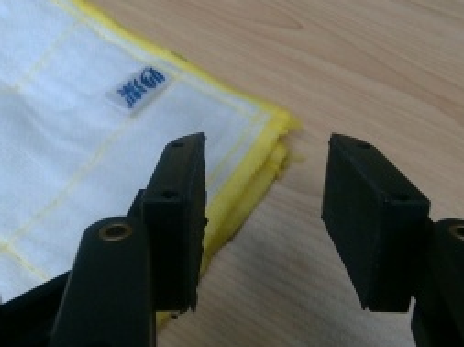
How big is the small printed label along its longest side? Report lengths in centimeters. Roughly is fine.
Approximately 2 centimetres.

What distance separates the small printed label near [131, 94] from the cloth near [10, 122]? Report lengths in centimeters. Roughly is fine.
Approximately 4 centimetres.

